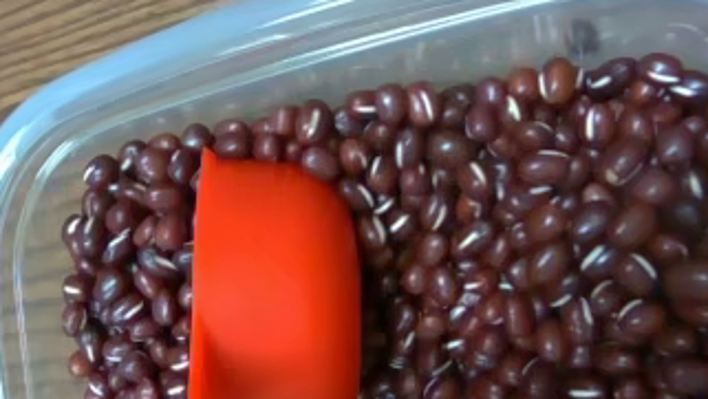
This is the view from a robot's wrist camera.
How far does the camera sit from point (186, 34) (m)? ~0.118 meters
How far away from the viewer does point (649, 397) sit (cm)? ~12.2 centimeters
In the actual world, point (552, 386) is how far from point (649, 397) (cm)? ~1.5 centimeters
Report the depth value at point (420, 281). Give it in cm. ~13.8 centimeters
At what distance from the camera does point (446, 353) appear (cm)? ~13.9 centimeters
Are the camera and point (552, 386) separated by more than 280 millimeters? no
